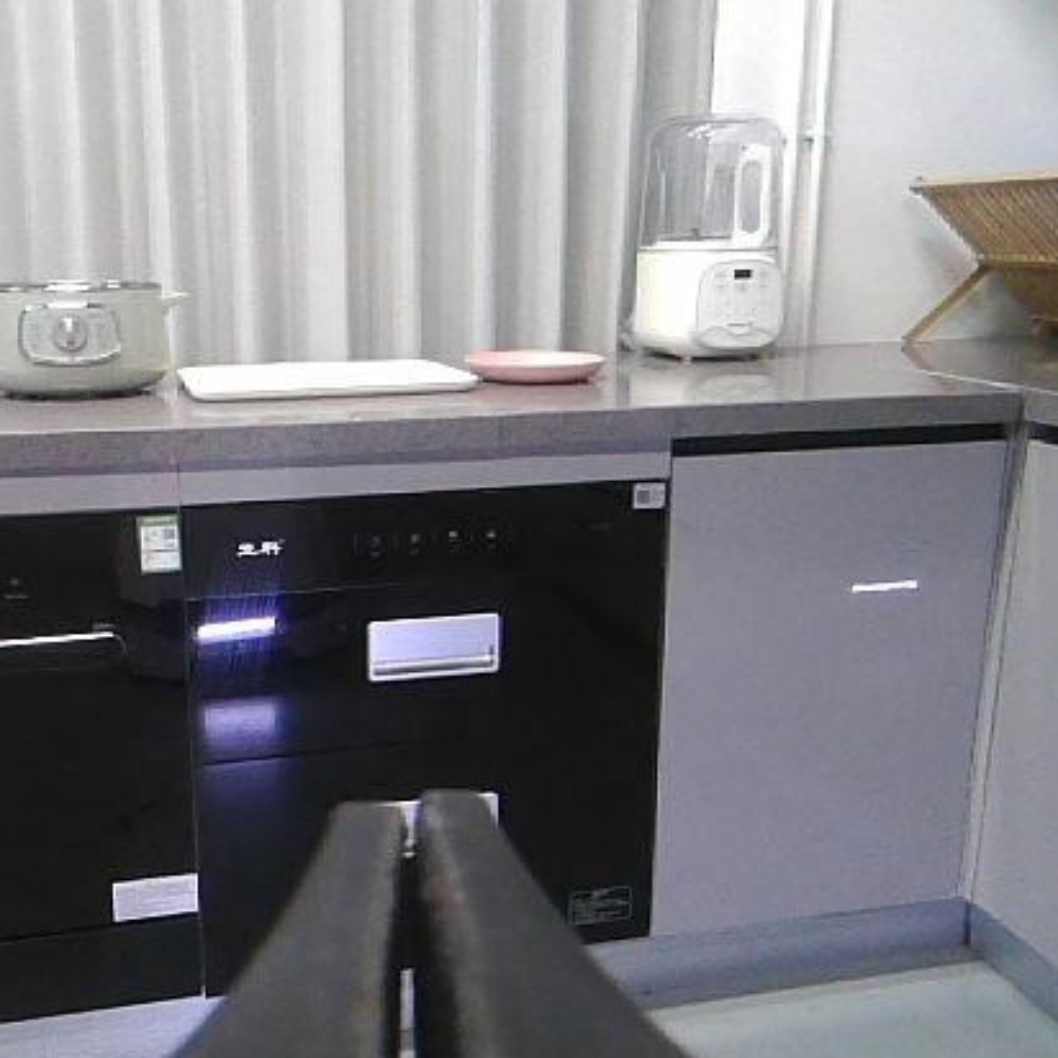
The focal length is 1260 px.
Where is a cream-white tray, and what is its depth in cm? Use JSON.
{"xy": [327, 378], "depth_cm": 172.5}
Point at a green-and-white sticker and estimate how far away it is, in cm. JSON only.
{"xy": [157, 545], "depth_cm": 141.3}
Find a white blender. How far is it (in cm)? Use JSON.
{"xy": [710, 237], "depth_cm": 199.4}
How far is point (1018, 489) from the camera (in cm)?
162.7
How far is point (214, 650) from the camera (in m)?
1.460
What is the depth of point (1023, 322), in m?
2.264
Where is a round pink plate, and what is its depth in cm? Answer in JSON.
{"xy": [532, 363], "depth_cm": 180.6}
